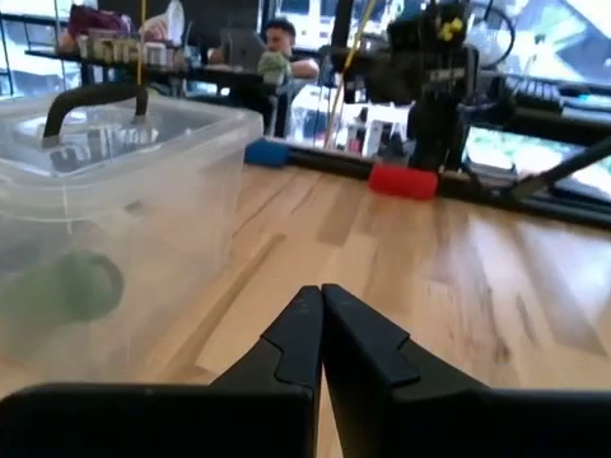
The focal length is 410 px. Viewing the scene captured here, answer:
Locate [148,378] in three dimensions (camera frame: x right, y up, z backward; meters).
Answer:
(-0.110, -0.104, -0.277)

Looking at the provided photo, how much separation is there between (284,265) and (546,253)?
33.5 cm

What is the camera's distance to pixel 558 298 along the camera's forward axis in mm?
440

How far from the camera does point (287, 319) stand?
82mm

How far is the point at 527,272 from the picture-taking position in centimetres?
47.8

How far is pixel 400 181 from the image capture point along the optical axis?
0.663 m

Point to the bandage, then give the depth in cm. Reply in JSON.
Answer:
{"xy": [70, 286], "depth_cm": 23.4}

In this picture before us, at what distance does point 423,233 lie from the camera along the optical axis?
536 millimetres

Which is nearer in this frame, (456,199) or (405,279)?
(405,279)

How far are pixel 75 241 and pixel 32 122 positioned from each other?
0.581 feet

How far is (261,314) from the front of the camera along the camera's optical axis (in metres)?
0.353

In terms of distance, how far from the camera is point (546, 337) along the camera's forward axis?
1.243 feet

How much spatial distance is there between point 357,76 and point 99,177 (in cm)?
45.0

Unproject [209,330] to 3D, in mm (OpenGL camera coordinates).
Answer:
(-79, -82, -328)

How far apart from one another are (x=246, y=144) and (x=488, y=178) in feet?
1.705

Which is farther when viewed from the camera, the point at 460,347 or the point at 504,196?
the point at 504,196

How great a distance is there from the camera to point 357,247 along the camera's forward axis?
48.2cm

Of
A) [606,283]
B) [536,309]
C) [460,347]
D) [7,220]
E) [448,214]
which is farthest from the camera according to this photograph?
[448,214]
